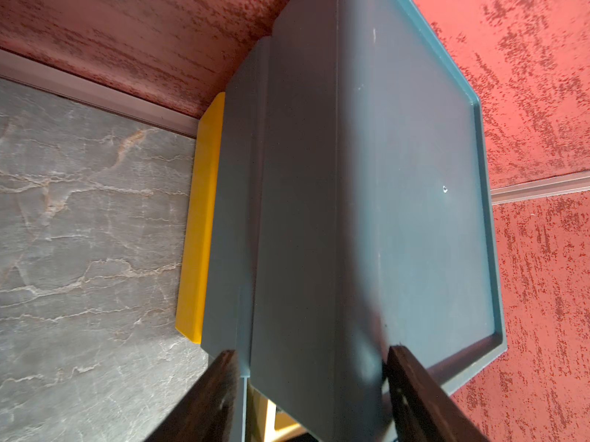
1. Please tell me the depth of pixel (238, 226) as seen from the camera. Measure in cm.
Looks like 16.3 centimeters.
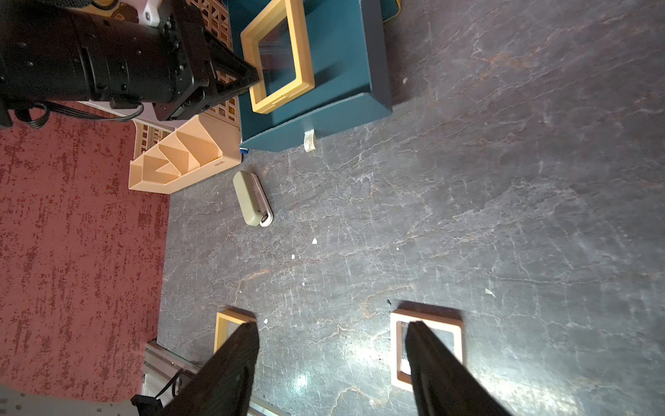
2. Please tell me the depth of pixel (538, 243) as seen from the camera. Measure in cm.
Looks like 21.3 centimeters.
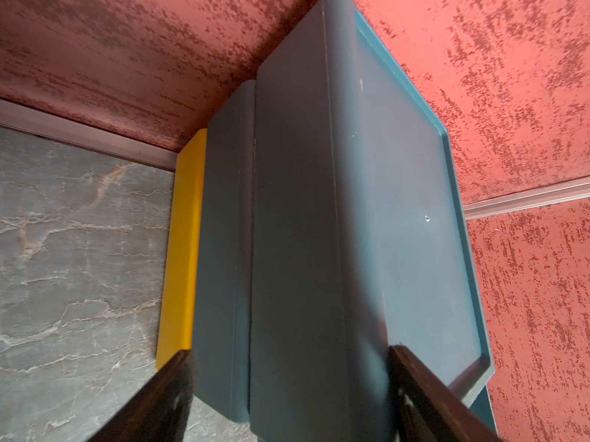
3. Please tell me the depth of pixel (561, 274) as seen from the camera. Measure in cm.
Looks like 53.3 centimeters.
